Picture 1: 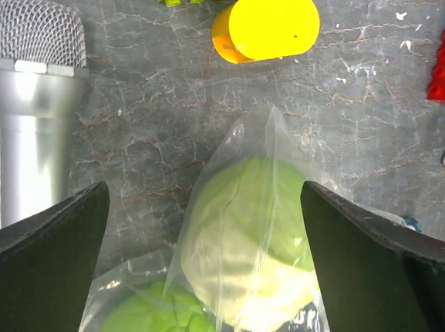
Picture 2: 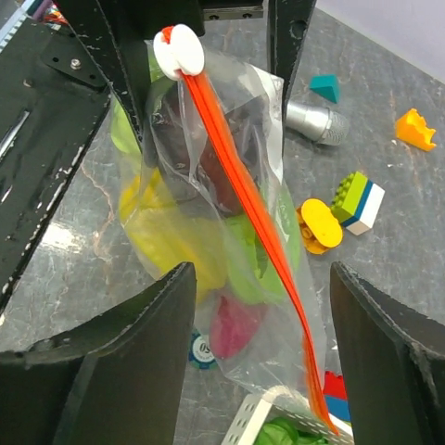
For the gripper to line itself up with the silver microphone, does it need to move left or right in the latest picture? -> Right
